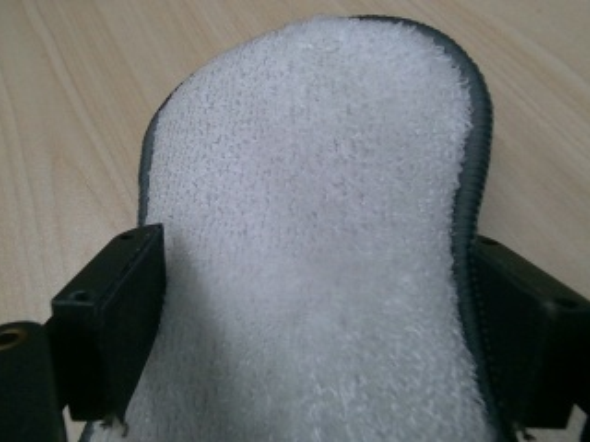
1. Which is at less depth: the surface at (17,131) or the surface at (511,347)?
the surface at (511,347)
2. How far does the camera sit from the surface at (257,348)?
8.1 centimeters
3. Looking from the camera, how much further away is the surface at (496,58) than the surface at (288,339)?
5.8 centimeters
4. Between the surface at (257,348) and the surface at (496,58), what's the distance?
12.4 centimeters
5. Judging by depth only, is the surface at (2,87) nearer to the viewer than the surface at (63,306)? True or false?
false
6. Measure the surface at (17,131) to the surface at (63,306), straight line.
11.2 centimeters
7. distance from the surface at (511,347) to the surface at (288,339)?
4.0 centimeters
